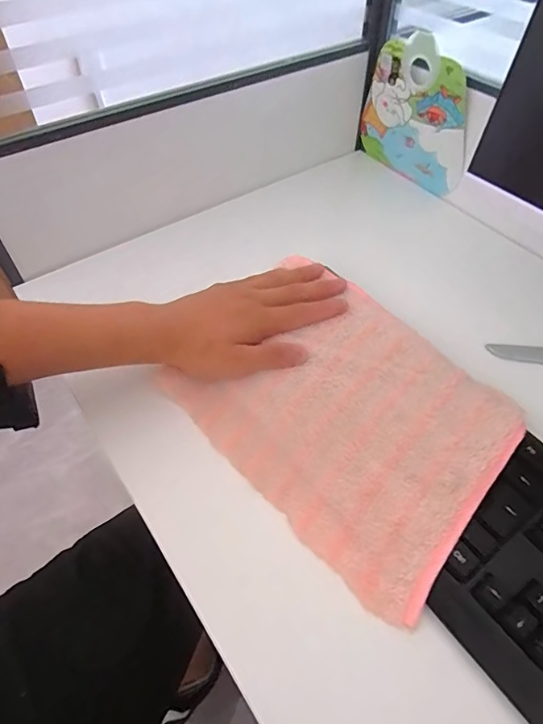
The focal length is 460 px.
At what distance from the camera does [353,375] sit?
1.240ft

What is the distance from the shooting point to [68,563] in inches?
19.33

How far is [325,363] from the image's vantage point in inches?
15.16

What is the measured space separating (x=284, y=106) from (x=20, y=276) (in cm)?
35.6

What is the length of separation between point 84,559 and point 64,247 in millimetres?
338

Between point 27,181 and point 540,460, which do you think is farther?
point 27,181

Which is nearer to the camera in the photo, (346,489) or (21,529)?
(346,489)

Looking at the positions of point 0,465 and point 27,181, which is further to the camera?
point 0,465

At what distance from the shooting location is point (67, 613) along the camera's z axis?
455mm

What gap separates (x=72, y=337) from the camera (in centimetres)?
34.3

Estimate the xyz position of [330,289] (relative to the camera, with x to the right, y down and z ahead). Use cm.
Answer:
(5.5, -6.7, 43.0)

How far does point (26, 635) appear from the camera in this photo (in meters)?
0.437

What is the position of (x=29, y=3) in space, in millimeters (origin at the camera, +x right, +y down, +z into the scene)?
(-190, -281, 360)

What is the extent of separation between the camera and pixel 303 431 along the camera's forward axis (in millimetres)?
356

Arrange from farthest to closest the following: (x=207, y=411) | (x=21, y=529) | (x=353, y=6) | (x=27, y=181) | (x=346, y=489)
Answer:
1. (x=21, y=529)
2. (x=353, y=6)
3. (x=27, y=181)
4. (x=207, y=411)
5. (x=346, y=489)

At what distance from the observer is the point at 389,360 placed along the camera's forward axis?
0.384 metres

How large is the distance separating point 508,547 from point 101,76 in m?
0.508

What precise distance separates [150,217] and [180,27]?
0.189 m

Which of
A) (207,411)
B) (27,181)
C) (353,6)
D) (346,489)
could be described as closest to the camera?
(346,489)

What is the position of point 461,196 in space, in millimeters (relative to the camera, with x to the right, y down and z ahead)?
(239, -208, 578)

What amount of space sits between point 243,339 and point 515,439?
22.2cm

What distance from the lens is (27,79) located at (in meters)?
0.388

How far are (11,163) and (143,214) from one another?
146 millimetres
